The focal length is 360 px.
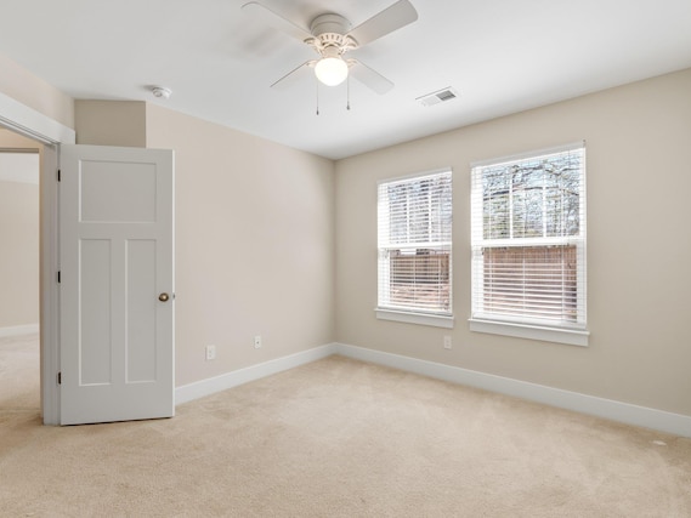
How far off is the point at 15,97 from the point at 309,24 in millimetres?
2047

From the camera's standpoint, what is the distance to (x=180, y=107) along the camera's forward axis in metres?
3.10

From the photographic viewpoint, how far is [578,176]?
2.92 meters

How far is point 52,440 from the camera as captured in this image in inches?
97.6

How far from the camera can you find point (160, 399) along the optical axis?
9.36ft

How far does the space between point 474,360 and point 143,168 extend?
3.42 m

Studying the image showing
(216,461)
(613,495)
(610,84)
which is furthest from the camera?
(610,84)

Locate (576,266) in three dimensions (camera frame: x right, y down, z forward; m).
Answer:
(1.90, 0.06, 2.93)

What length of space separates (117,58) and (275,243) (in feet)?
7.08

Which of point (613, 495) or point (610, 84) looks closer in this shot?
point (613, 495)

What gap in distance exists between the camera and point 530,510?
179 centimetres

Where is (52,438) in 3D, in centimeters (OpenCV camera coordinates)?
(-205, 126, 252)

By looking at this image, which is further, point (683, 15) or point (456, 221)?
point (456, 221)

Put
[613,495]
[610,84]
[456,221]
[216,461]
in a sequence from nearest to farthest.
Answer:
[613,495] < [216,461] < [610,84] < [456,221]

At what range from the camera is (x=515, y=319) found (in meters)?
3.27

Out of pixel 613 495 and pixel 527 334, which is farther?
pixel 527 334

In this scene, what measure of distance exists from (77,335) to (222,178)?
70.7 inches

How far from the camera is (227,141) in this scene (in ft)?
11.7

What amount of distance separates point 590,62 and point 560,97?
53 cm

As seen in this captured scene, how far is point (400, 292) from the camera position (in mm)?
4176

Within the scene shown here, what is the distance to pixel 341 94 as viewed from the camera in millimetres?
2840

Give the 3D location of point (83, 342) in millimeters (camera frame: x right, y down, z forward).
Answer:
(-1997, 638, 2732)

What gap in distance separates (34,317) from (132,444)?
548cm
